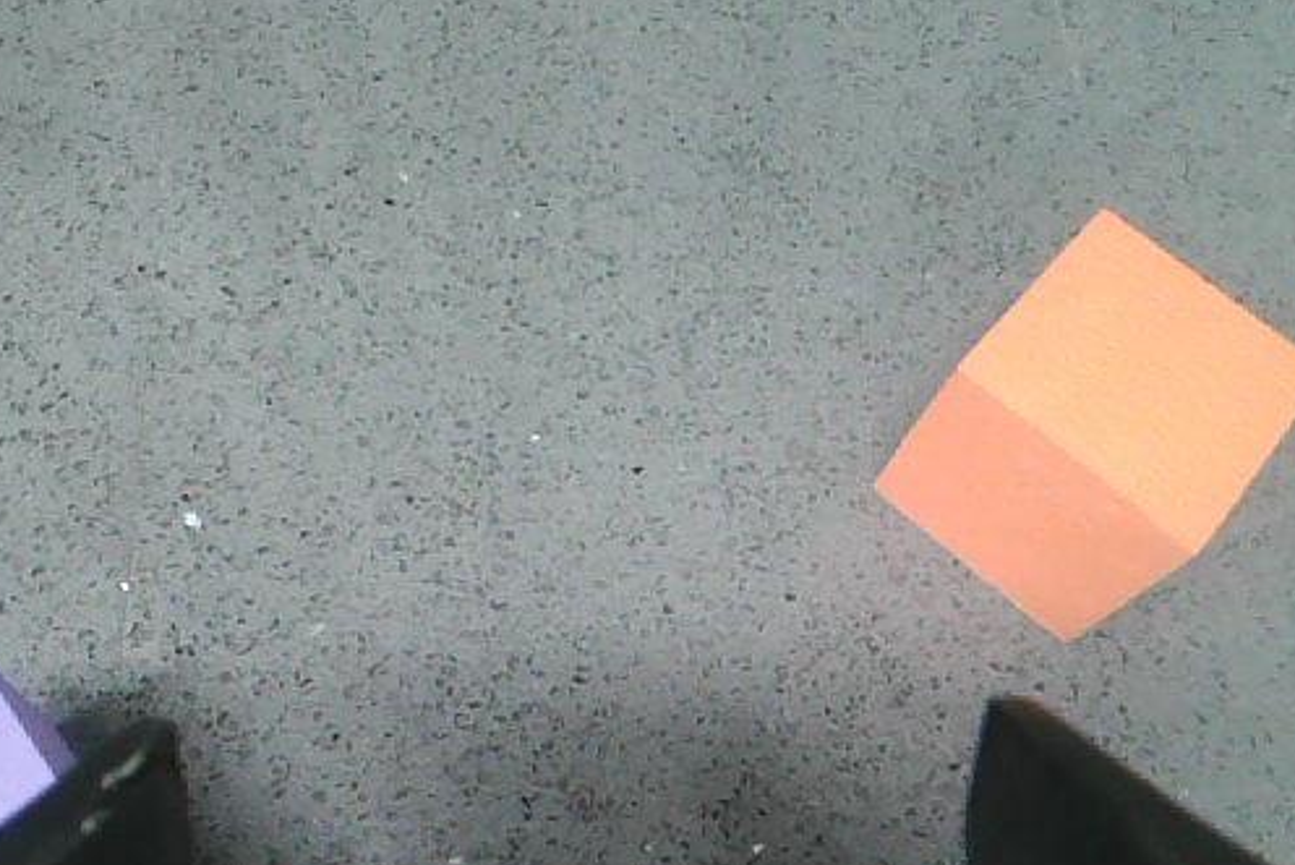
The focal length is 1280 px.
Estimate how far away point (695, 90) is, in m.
0.38
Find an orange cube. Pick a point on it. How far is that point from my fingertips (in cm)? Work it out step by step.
Where the fingertips would meet: at (609, 808), depth ≈ 11.7 cm
Orange cube: at (1103, 427), depth ≈ 26.9 cm
Forward = object depth - fingertip depth = 26.9 - 11.7 = 15.2 cm
Right of the fingertips ≈ 10.6 cm
Down from the fingertips ≈ -3.8 cm
Total distance = √(forward² + right² + down²) = √(15.2² + 10.6² + (-3.8)²) = 18.9 cm
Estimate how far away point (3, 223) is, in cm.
33.0
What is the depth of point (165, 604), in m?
0.29
